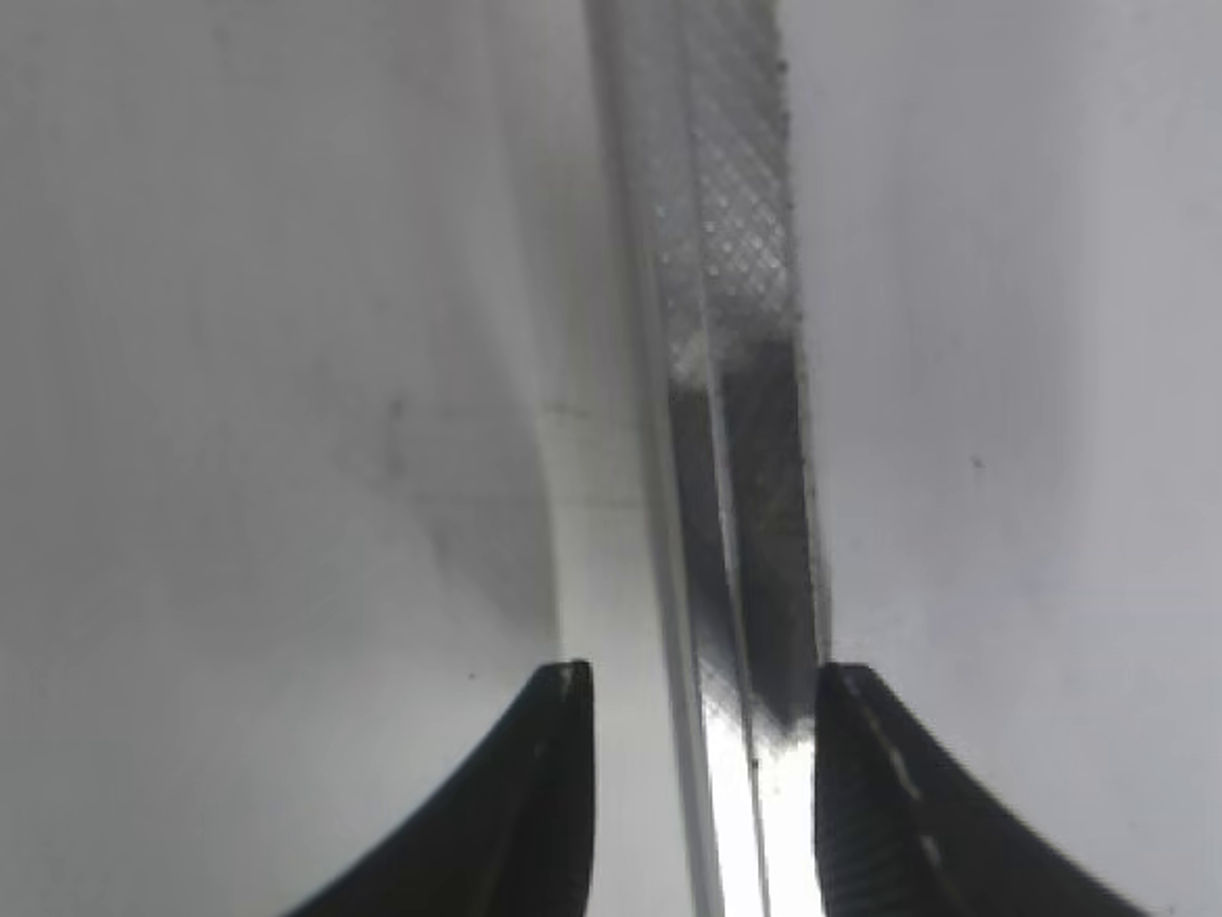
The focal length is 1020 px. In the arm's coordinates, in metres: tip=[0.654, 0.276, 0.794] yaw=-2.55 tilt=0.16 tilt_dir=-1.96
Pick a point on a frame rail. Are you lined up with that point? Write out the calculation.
Frame rail: pixel (732, 314)
Spot straight below the gripper: (671, 678)
Gap right in the picture ≈ 0.007 m
Gap up in the picture ≈ 0.048 m
Picture right, in the arm's axes = (cos(yaw), sin(yaw)) = (cos(-2.55), sin(-2.55)) = (-0.830, -0.558)
Picture up, in the arm's axes = (-sin(yaw), cos(yaw)) = (0.558, -0.830)
Move = gap right × picture right + gap up × picture up = 0.007 × (-0.830, -0.558) + 0.048 × (0.558, -0.830) = (0.021, -0.044) m
Goal = tip + move = (0.654, 0.276) + (0.021, -0.044) = (0.675, 0.232) m
Distance to move = √(0.021² + (-0.044)²) = 0.049 m
Lined up (within 0.02 m)? 0.049 ≥ 0.02, so no
